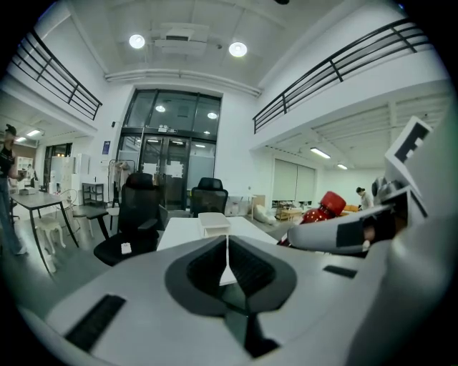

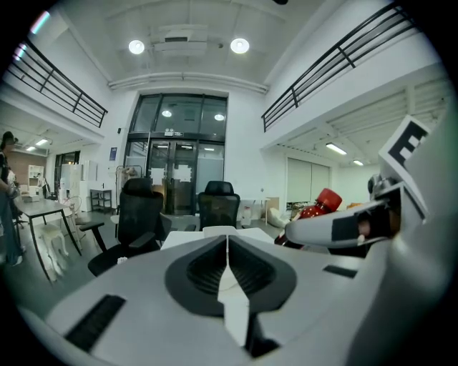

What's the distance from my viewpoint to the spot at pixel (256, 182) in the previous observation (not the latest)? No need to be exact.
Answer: About 3.9 meters
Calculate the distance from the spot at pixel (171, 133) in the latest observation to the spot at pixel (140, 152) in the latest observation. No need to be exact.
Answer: About 1.3 meters
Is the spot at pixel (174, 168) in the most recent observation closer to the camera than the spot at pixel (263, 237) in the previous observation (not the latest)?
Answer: No
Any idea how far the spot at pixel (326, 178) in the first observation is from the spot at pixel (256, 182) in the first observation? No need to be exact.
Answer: About 5.1 meters
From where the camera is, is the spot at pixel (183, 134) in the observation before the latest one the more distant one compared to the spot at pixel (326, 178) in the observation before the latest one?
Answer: No
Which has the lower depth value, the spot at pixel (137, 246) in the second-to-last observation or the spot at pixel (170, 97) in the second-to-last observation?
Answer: The spot at pixel (137, 246) in the second-to-last observation
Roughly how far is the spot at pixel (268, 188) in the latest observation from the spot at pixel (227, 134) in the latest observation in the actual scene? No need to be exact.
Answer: About 2.3 meters
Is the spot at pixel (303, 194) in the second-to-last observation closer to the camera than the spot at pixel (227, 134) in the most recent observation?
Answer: No
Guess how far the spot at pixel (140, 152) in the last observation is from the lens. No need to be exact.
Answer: About 2.9 meters
